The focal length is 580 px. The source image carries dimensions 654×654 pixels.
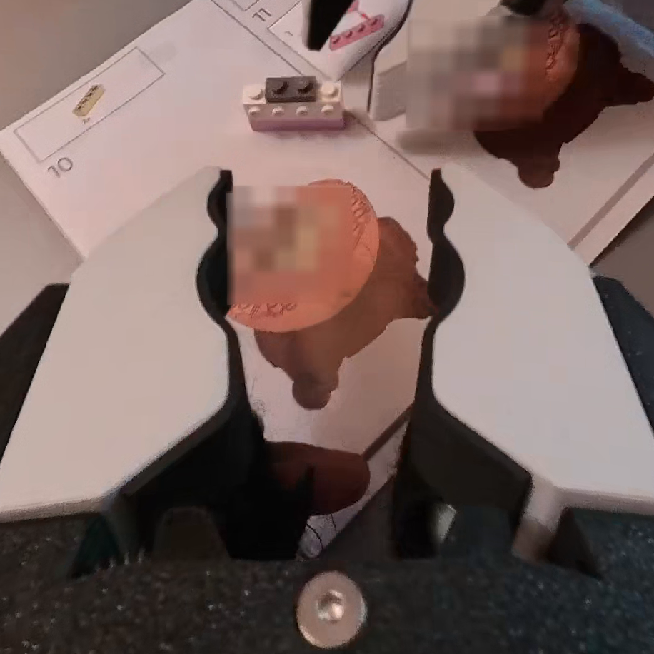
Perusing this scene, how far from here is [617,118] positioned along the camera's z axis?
173mm

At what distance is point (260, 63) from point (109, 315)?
0.478 ft

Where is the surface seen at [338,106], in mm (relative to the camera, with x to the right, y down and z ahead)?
(4, -72, 174)

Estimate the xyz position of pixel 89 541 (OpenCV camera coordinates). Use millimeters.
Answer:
(-25, 21, 66)

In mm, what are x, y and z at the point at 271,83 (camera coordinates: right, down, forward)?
(-18, -78, 170)

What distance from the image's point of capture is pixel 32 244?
7.42 inches

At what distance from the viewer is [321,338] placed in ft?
0.561

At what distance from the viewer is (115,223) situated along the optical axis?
0.187 metres

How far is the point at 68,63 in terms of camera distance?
207mm

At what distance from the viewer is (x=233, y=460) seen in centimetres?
7.9

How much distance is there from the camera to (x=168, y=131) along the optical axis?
0.194 metres

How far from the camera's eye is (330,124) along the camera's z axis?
7.18 inches

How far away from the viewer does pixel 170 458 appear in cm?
7.1
